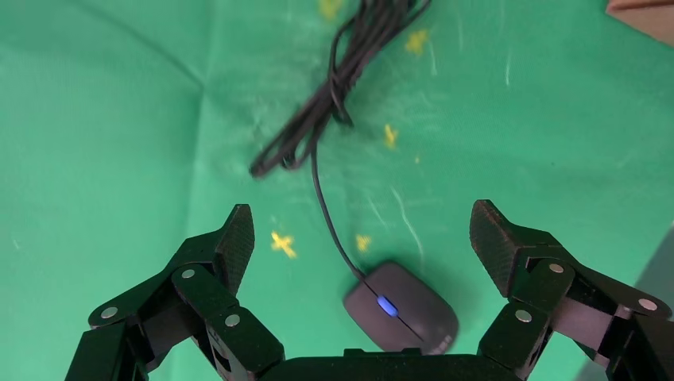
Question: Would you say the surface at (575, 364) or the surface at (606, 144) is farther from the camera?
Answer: The surface at (575, 364).

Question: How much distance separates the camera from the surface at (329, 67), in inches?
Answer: 7.7 inches.

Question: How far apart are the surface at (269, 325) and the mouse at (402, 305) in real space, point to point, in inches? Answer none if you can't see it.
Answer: 4.0 inches.

